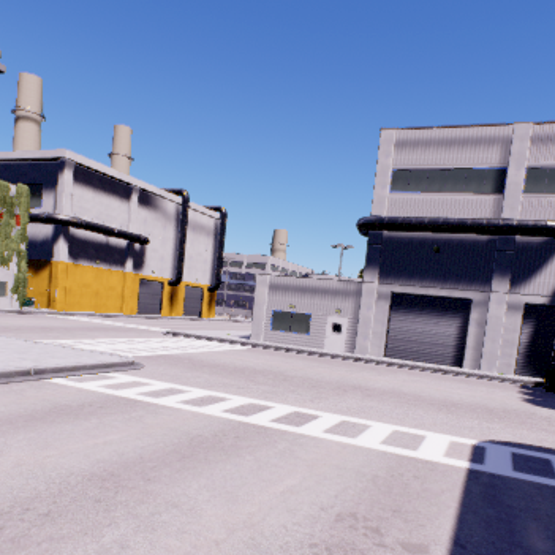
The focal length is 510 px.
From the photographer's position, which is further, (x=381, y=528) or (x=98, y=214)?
(x=98, y=214)

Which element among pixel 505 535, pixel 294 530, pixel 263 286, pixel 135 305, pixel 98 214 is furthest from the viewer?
pixel 135 305

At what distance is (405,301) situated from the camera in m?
33.8

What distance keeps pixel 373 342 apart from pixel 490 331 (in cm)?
732

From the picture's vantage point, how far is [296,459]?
925 centimetres

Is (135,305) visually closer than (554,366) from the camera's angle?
No

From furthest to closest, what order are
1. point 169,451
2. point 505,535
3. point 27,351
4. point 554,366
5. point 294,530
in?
point 554,366 > point 27,351 > point 169,451 > point 505,535 > point 294,530

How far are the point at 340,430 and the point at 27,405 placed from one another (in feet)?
24.3

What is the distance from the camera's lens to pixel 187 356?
24639mm

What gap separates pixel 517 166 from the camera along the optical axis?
104 feet

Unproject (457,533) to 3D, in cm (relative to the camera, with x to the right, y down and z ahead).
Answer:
(249, 354, 653)

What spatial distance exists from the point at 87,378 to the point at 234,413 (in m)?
5.67

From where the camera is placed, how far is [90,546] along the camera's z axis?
17.0ft

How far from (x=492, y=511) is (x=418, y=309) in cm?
2655

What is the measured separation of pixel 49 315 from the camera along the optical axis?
46345 millimetres

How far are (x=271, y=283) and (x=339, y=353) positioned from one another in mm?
7606

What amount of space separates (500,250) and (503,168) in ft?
16.4

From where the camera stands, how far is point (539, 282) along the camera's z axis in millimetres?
30470

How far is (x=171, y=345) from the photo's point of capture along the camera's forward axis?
29542mm

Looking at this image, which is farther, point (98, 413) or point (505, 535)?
point (98, 413)

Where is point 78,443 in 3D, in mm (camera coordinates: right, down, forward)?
(-3636, 3052, 8854)

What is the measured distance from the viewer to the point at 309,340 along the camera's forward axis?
117 ft

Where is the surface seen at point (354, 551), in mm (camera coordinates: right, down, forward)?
(941, 3322, 5708)
